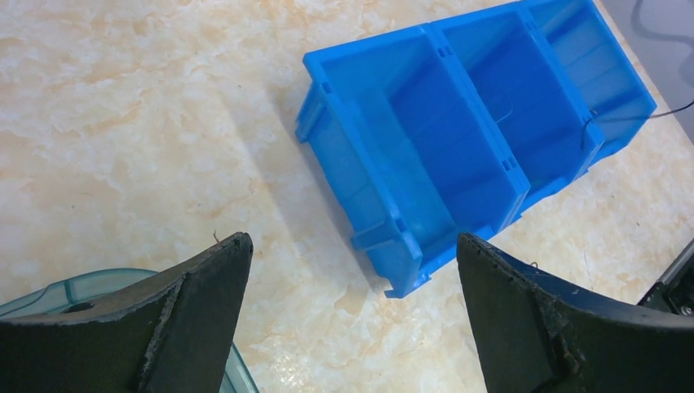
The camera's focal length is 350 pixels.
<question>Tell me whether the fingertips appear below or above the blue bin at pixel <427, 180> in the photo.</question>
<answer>Below</answer>
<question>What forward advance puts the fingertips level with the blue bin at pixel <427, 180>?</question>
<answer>Approximately 8.9 inches</answer>
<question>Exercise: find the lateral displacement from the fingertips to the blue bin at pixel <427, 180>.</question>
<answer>3.7 inches to the right</answer>
